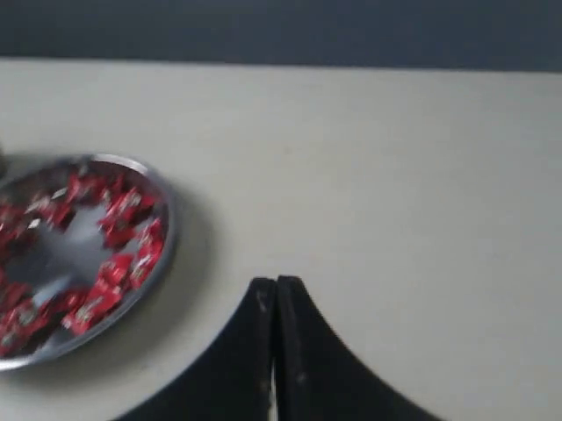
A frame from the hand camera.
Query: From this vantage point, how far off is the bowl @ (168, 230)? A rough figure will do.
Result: Close to 42 cm.
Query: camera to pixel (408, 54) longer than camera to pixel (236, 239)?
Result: Yes
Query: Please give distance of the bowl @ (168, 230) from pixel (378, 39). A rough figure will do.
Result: 44 cm
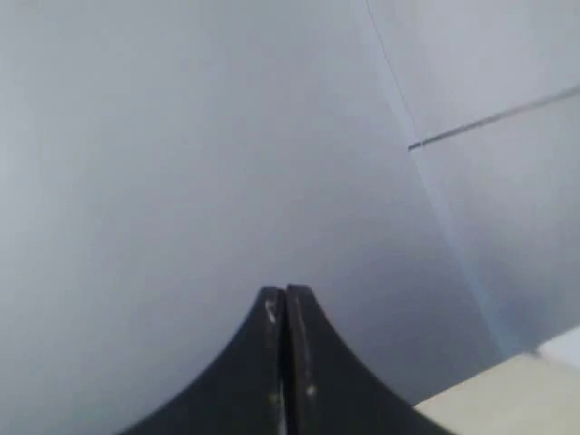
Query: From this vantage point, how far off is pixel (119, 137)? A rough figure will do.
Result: Close to 64 cm.
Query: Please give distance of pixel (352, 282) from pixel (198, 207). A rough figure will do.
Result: 26 cm
